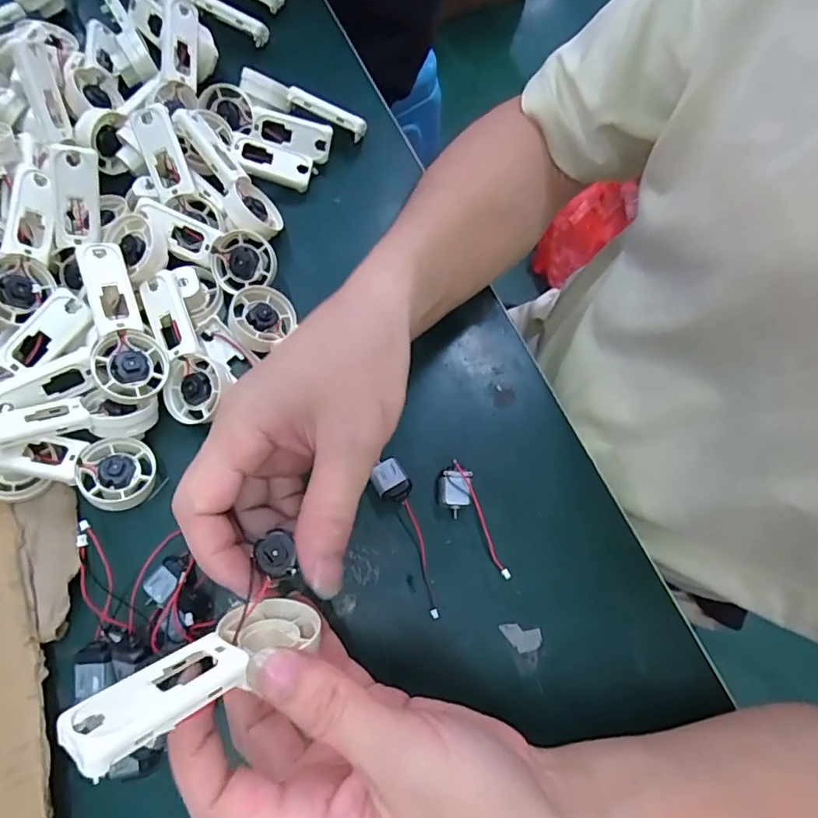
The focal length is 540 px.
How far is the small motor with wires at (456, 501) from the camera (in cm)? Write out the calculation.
Endpoints: (457, 460), (502, 578)
Real size ~ 7.3 cm
Size in the image = sqrt((502 - 457)**2 + (578 - 460)**2) = 126 px
Depth = focal length * real size / size in the image = 540 * 7.3 / 126 = 31.3 cm
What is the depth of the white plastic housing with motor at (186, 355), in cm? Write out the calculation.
Endpoints: (167, 270), (201, 425)
Real size ~ 9.4 cm
Size in the image = sqrt((201 - 167)**2 + (425 - 270)**2) = 159 px
Depth = focal length * real size / size in the image = 540 * 9.4 / 159 = 31.9 cm
